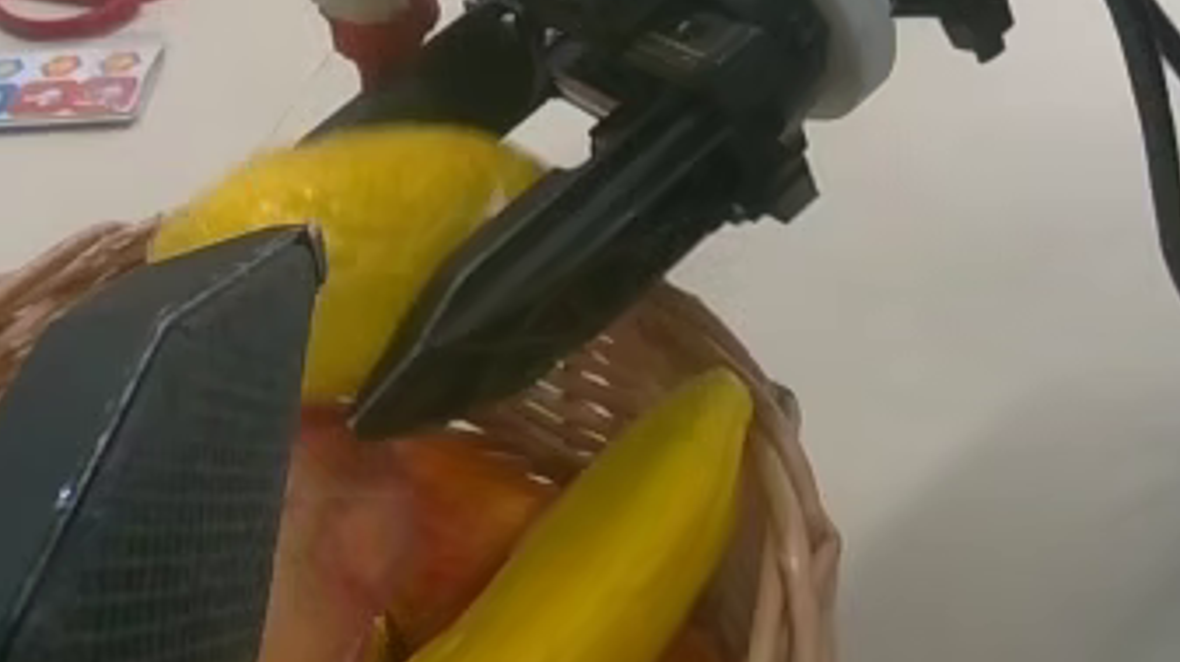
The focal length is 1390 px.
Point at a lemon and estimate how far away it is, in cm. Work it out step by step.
Pixel: (393, 197)
Endpoints: (268, 151), (426, 284)
Apparent size = √((426 − 268)² + (284 − 151)²) = 207 px
Actual size ≈ 3.4 cm
Depth = focal length × actual size / apparent size = 1390 × 3.4 / 207 = 22.8 cm
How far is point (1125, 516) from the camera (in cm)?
36.5
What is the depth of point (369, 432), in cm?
22.4
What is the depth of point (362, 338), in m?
0.219
